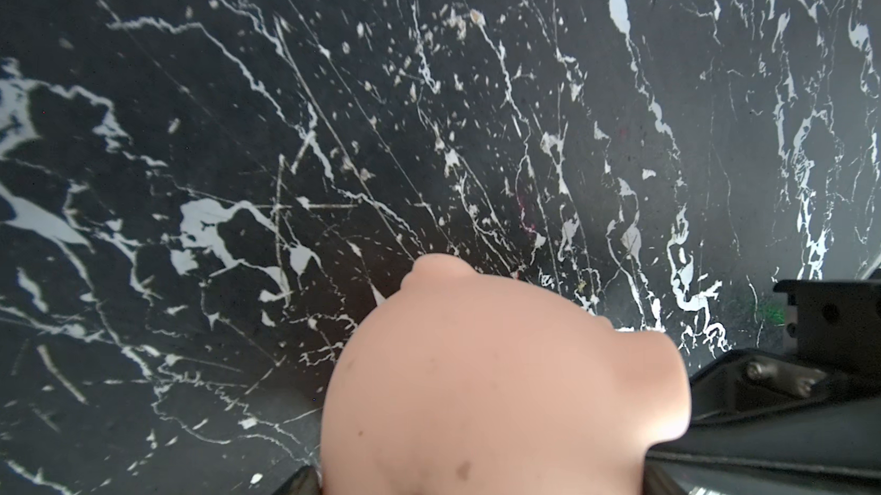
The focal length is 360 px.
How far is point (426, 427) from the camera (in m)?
0.08
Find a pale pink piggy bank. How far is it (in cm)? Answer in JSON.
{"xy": [497, 409], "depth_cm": 7.7}
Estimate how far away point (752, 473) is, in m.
0.10
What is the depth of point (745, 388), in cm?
13.9
